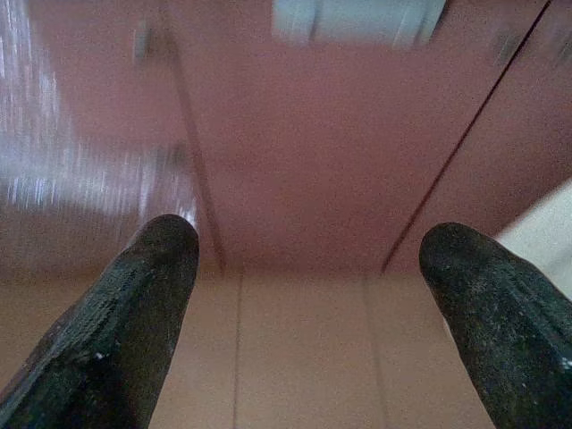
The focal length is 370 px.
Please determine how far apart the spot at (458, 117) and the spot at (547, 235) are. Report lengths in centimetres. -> 21.4 centimeters
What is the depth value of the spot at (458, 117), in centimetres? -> 42.8 centimeters
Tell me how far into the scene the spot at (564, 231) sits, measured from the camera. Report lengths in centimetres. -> 46.6 centimeters
